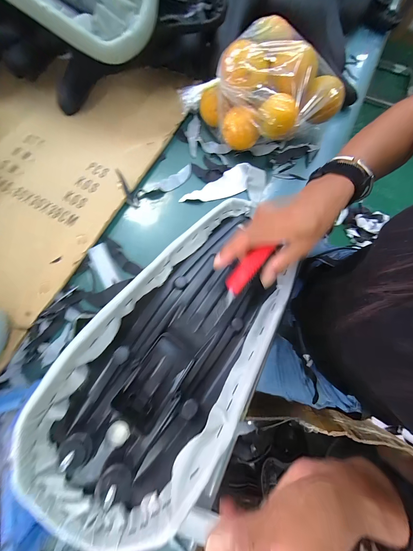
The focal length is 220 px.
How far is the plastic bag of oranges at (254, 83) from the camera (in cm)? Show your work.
Edge pixels: (221, 140), (314, 48)
Real size ≈ 22.9 cm
Size in the image = √((314 - 221)² + (140 - 48)²) = 131 px
Depth = focal length · real size / size in the image = 220 · 22.9 / 131 = 38.5 cm
